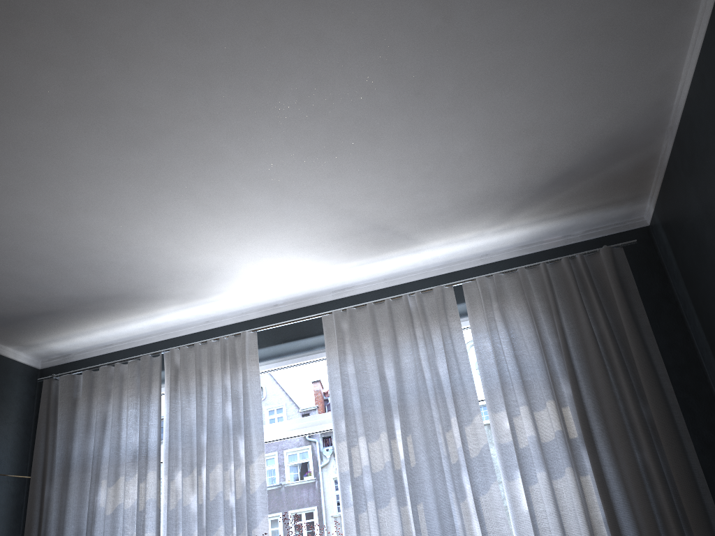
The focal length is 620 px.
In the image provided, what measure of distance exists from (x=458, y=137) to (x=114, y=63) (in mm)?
1476

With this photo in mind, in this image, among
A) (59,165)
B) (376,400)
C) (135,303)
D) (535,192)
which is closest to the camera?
(59,165)

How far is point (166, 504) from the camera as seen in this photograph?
3664 millimetres

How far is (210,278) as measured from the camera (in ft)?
12.3

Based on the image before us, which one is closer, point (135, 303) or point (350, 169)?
point (350, 169)

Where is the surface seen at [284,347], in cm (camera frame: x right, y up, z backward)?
(-49, -46, -415)

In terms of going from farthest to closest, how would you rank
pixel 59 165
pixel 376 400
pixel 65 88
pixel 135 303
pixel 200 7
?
pixel 135 303
pixel 376 400
pixel 59 165
pixel 65 88
pixel 200 7

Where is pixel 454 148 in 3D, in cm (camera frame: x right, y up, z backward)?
(46, 61, -291)

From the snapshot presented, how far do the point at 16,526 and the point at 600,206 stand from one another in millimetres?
4178

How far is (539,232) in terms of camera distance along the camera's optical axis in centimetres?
374

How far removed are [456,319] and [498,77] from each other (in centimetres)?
154

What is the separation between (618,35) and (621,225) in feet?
5.25

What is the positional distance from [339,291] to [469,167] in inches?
55.0

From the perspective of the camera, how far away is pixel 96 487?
3844 mm

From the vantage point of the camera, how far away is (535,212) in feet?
11.6

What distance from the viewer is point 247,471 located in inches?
141

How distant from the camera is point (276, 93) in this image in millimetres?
2449

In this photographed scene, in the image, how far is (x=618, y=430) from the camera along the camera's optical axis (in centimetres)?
312

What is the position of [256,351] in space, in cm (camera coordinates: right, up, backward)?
(-64, -47, -392)

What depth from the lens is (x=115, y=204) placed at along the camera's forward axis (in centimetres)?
297

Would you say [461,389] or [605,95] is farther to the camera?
[461,389]

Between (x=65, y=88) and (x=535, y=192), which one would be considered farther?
(x=535, y=192)

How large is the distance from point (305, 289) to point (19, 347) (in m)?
2.07
